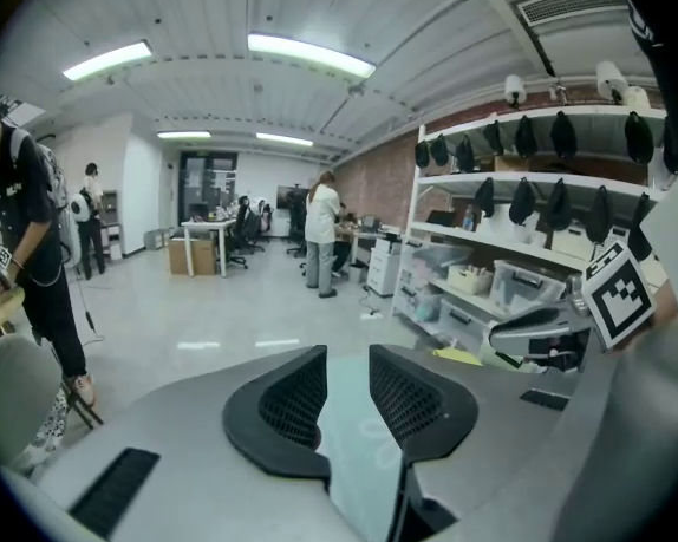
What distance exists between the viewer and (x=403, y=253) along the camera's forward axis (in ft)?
5.25

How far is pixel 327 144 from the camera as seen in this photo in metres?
3.62

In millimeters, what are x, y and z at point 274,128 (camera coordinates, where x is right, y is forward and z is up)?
(-1424, 3090, 3073)

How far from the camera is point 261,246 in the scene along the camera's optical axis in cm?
425.6

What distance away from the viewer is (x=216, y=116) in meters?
2.45

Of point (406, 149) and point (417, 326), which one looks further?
point (406, 149)

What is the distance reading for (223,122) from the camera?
2.69m

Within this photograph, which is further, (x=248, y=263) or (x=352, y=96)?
(x=248, y=263)

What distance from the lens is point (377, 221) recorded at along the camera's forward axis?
282.3 centimetres

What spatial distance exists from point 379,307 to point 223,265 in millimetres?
2132

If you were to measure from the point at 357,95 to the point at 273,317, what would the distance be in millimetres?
2584

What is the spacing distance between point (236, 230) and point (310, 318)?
1.79 metres

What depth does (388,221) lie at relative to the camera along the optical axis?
9.537 feet

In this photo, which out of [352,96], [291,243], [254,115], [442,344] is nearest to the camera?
[442,344]

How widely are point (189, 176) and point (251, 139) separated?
230.4 centimetres

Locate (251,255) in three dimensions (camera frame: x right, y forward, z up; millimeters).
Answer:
(-1780, 3410, 295)

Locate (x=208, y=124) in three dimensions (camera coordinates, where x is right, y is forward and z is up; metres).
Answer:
(-2.804, 2.598, 3.040)

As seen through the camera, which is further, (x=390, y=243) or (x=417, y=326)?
(x=390, y=243)

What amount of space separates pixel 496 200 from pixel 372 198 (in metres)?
2.31

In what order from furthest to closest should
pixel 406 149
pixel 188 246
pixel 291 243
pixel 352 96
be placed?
pixel 291 243 > pixel 406 149 > pixel 188 246 > pixel 352 96

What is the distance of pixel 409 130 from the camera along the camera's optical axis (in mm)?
2152

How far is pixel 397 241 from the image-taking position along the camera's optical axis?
222.2 centimetres

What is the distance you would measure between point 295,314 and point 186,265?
1862mm
